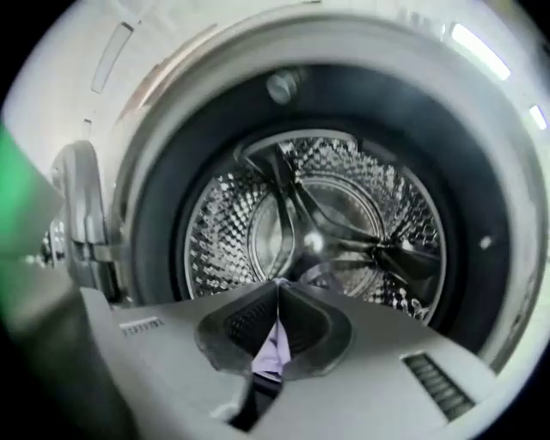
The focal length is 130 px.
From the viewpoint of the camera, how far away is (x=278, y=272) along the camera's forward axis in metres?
0.499

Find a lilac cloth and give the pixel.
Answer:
(272,351)

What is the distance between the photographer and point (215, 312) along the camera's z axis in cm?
5.7

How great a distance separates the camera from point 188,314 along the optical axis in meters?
0.050

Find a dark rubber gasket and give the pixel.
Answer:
(159, 216)
